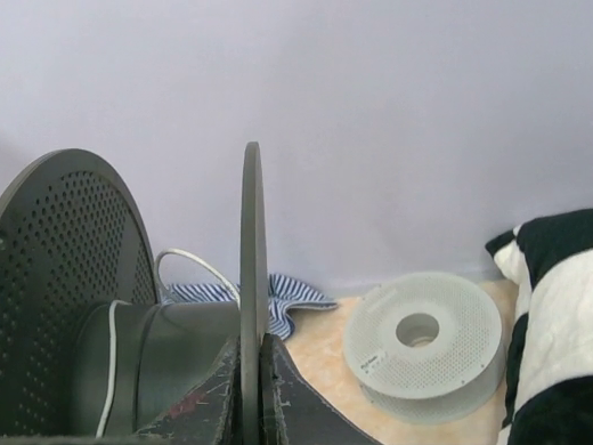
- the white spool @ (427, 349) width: 0.194 m
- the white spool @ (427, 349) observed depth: 0.609 m
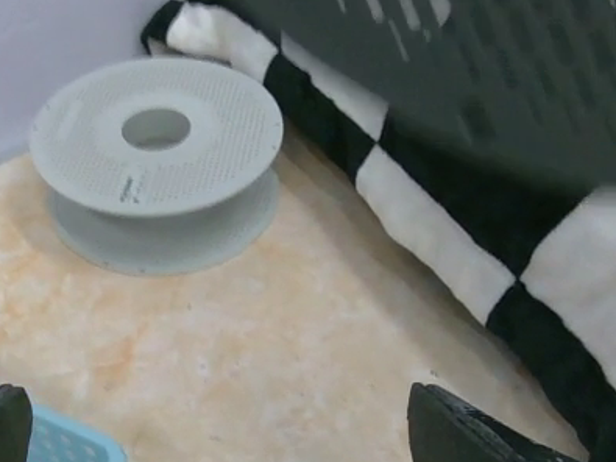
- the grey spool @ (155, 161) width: 0.181 m
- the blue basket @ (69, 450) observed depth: 0.364 m
